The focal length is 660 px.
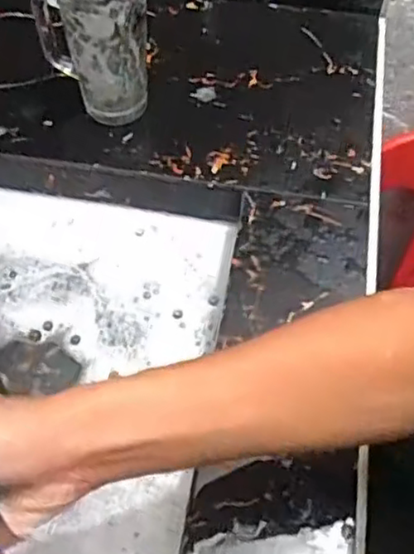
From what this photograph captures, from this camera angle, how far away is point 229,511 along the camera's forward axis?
1.603 ft

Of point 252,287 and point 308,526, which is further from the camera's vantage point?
point 252,287

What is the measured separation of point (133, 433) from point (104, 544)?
236mm

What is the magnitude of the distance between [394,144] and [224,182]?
336 mm

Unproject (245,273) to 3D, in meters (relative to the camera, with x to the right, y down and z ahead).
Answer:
(0.033, -0.004, 0.582)

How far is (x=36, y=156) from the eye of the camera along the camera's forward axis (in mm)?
645

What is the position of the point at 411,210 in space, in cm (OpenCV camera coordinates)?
(28.7, -9.5, 95.0)

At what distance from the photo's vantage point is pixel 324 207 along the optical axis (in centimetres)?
61.7

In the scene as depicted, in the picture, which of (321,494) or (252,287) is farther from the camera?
(252,287)

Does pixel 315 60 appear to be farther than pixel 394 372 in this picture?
Yes

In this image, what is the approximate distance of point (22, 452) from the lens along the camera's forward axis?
0.318 m

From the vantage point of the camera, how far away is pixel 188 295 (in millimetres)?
643

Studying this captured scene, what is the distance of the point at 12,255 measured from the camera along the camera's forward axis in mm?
659

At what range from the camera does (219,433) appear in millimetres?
352

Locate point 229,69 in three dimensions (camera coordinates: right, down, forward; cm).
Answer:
(2.7, -23.9, 74.4)

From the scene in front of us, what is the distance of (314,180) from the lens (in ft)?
2.074

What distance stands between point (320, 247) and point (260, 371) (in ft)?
0.860

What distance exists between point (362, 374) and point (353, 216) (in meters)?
0.274

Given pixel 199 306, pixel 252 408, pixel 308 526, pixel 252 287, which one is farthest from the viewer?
pixel 199 306

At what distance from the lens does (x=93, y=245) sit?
0.666 m

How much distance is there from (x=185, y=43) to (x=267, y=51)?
0.096 meters

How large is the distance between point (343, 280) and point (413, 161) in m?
0.384

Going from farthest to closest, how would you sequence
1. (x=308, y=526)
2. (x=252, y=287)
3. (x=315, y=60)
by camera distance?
(x=315, y=60), (x=252, y=287), (x=308, y=526)
